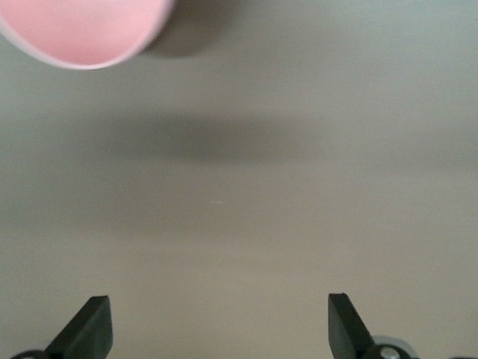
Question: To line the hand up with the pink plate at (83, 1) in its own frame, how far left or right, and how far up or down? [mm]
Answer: It's 113mm to the left and 171mm up in the gripper's frame.

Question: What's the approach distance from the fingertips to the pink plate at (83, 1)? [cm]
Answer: That'd be 14.1cm.

